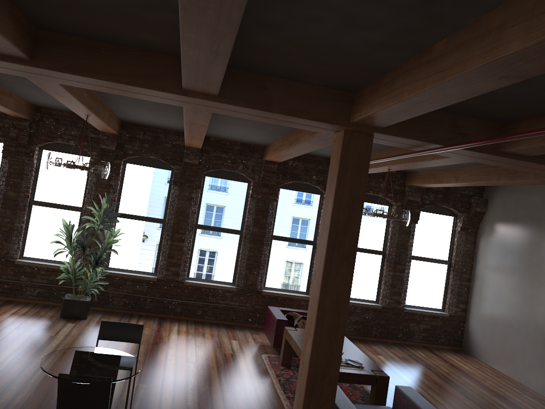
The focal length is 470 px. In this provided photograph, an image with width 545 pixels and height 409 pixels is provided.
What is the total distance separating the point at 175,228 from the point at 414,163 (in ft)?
15.0

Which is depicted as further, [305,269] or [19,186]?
[305,269]

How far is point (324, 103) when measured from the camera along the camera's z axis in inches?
162

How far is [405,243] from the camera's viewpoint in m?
9.47

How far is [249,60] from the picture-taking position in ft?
12.1

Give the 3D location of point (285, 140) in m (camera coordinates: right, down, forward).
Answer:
(0.19, -0.63, 6.99)

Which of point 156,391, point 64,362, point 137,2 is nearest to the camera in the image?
point 137,2

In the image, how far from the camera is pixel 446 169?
8031 mm

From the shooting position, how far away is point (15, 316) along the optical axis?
23.9 ft

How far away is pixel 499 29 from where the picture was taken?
2197 mm

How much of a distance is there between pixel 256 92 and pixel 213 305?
5.72 meters

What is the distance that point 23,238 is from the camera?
8.35 m

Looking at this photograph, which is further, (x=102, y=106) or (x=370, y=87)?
(x=102, y=106)

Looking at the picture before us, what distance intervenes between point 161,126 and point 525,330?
720 centimetres

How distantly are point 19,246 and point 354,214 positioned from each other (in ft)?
21.6

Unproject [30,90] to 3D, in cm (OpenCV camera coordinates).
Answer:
(-346, -131, 674)

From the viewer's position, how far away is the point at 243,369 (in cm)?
655

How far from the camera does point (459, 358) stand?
8.92 meters

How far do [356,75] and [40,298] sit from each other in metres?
7.17

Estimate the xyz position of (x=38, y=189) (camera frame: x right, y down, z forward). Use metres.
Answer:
(-4.19, 0.12, 8.45)

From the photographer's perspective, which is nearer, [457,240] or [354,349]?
[354,349]

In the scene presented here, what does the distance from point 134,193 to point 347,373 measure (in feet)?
17.0

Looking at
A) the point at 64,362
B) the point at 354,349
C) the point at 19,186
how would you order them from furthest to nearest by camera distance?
1. the point at 19,186
2. the point at 354,349
3. the point at 64,362
